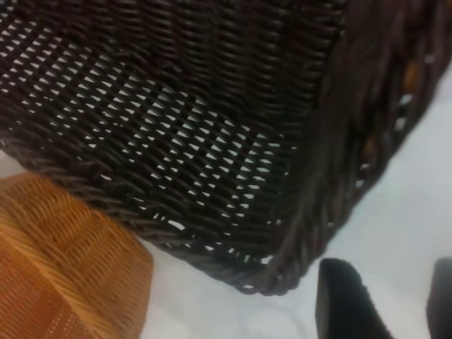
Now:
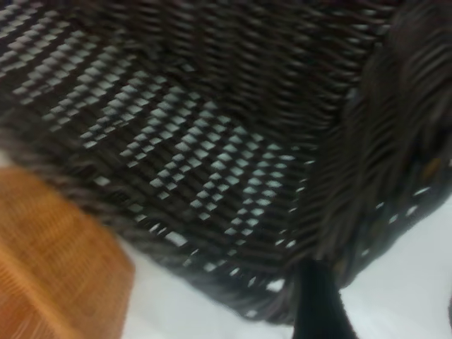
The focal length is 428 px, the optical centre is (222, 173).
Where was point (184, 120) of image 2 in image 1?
[176, 118]
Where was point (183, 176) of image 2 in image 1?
[179, 168]
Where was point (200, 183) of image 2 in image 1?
[194, 174]
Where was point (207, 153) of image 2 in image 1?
[199, 147]
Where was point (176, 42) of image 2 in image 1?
[163, 47]
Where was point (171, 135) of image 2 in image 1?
[165, 132]
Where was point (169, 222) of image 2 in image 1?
[168, 211]
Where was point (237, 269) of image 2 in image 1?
[233, 248]
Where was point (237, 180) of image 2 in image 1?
[228, 169]
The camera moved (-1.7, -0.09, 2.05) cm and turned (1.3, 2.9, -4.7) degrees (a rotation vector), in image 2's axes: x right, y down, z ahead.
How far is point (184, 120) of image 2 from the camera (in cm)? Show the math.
In image 1: (176, 118)
Lens distortion: small
Without the rotation = (176, 118) rotated by (-1.3, -2.9, 4.7) degrees = (158, 123)
Shift in x = 158 - 184 = -26 px
Pixels from centre = 158 - 222 = -64 px
Depth = (focal length * move right - pixels from centre * move ahead) / shift = (428 * (-1.7) - (-64) * 2.05) / (-26) = (-727.6 - (-131.2)) / (-26) = -596.4 / (-26) = 22.9 cm
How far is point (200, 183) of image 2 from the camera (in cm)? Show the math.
In image 1: (194, 174)
Lens distortion: small
Without the rotation = (194, 174) rotated by (-1.3, -2.9, 4.7) degrees = (172, 181)
Shift in x = 172 - 200 = -28 px
Pixels from centre = 172 - 222 = -50 px
Depth = (focal length * move right - pixels from centre * move ahead) / shift = (428 * (-1.7) - (-50) * 2.05) / (-28) = (-727.6 - (-102.5)) / (-28) = -625.1 / (-28) = 22.3 cm
